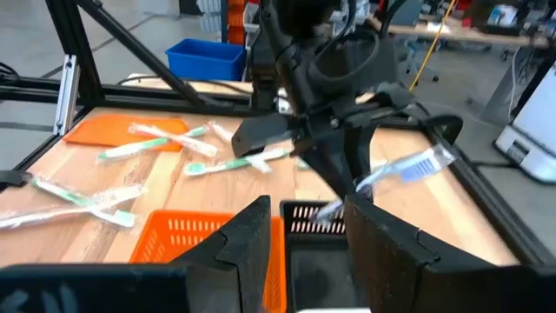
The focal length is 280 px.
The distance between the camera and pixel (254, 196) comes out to 16.9 inches.
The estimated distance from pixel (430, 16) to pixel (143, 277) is 105.6 inches.
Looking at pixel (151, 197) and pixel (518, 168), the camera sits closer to pixel (151, 197).
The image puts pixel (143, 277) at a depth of 1.4 inches.
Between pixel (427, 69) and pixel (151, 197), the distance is 159.7 inches.
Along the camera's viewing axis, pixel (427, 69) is 143.2 inches out.
